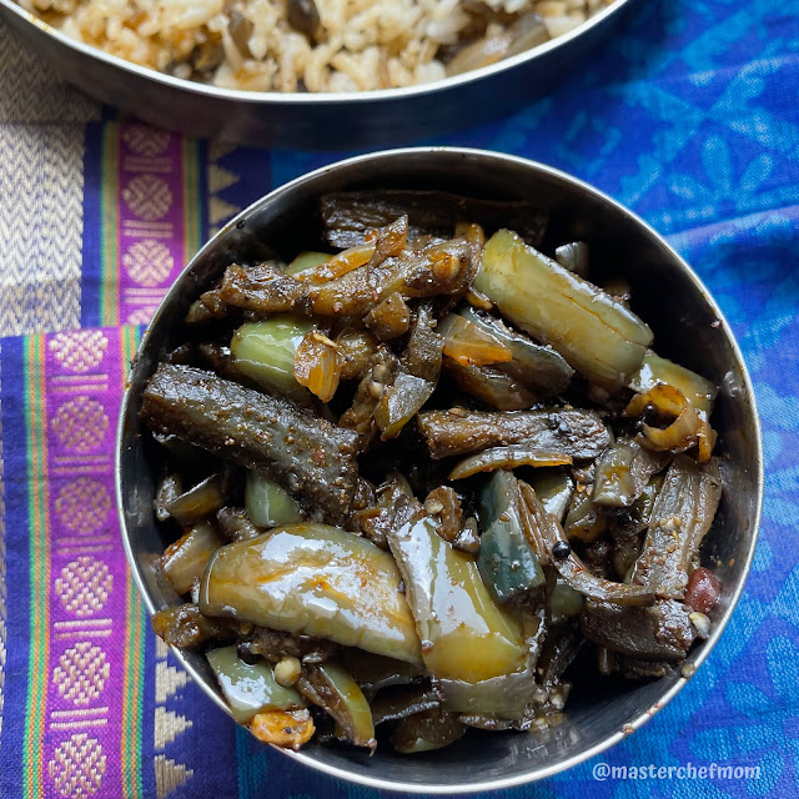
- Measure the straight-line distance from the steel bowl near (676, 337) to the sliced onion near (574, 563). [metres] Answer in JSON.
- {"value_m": 0.060}
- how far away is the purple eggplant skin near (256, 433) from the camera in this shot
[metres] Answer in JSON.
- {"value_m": 0.238}
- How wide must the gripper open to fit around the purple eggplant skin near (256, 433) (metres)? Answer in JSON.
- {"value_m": 0.014}
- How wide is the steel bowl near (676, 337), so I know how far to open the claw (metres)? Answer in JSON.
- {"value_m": 0.127}
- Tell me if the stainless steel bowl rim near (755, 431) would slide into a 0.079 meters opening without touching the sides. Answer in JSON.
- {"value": false}
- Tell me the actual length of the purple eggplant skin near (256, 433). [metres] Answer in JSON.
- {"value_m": 0.043}
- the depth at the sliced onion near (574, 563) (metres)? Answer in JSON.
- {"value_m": 0.231}
